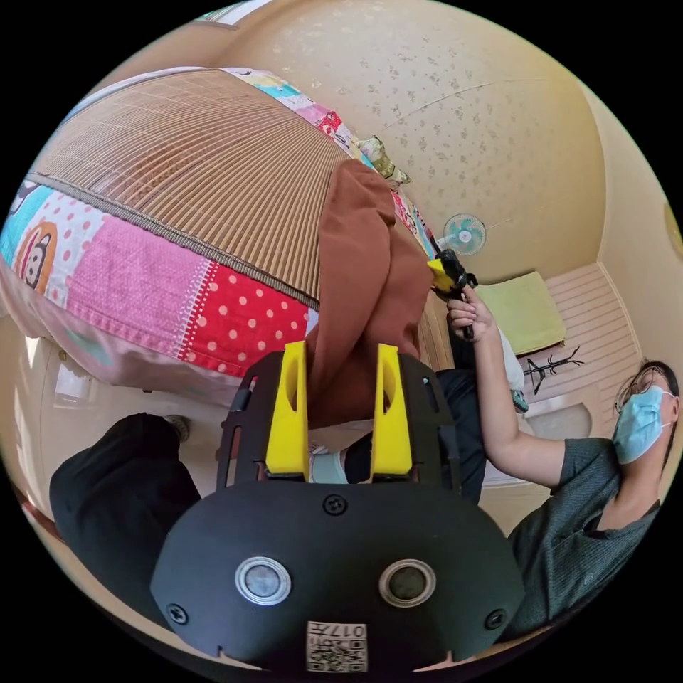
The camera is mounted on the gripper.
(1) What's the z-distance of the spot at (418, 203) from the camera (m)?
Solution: 1.52 m.
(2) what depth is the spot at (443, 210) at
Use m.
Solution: 1.54 m.
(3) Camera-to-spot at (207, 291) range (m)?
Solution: 0.17 m.
